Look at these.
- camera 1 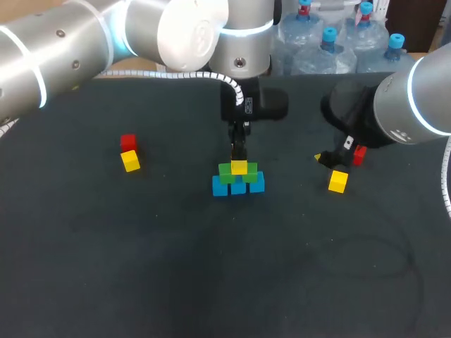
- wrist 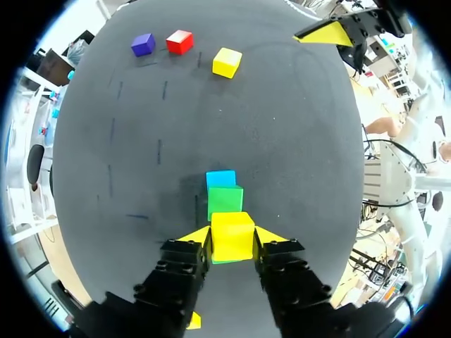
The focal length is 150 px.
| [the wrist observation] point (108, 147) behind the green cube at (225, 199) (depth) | 34 mm |
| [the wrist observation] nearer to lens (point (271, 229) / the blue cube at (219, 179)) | The blue cube at (219, 179) |
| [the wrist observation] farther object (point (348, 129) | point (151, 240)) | Point (348, 129) |
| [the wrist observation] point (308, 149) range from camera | 201 mm |
